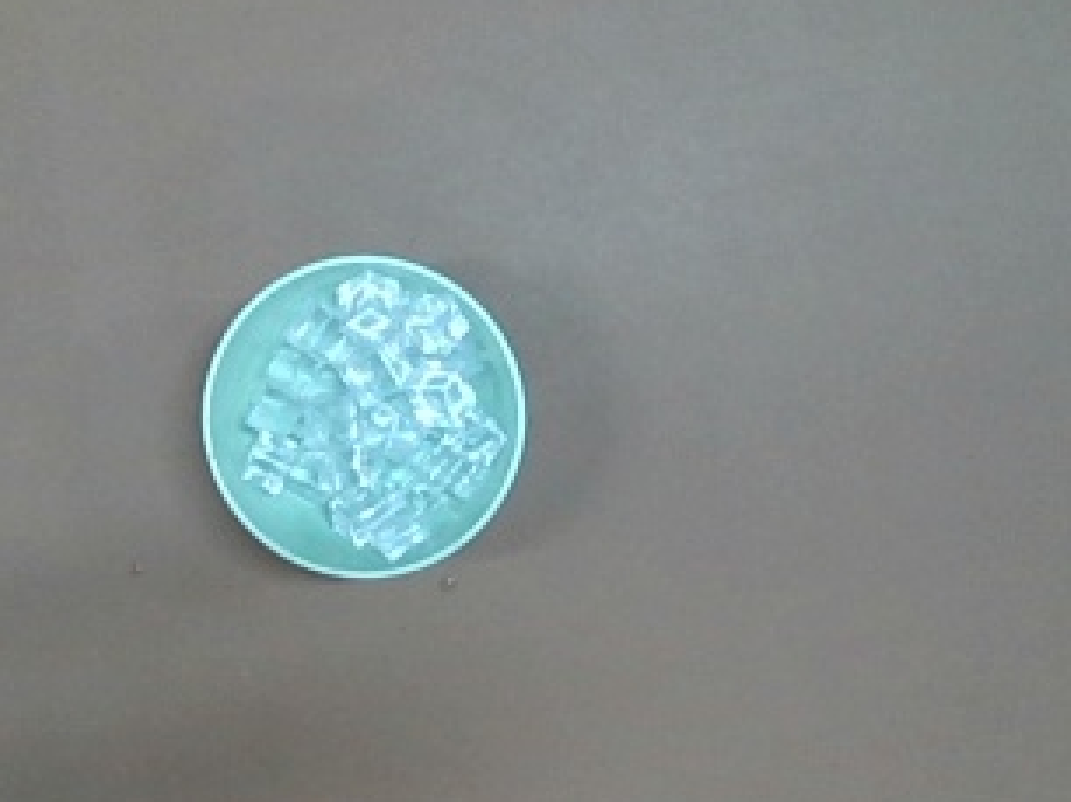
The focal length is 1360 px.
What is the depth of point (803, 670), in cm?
63.2
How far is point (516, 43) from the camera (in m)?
0.595
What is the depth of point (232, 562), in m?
0.625
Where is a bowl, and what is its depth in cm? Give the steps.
Location: (239, 453)
Opposite edges: (201, 418), (530, 418)
Span in the image = 530 - 201 = 329 px
Actual span ~ 13.8 cm
Depth = focal length * actual span / span in the image = 1360 * 13.8 / 329 = 57.0 cm
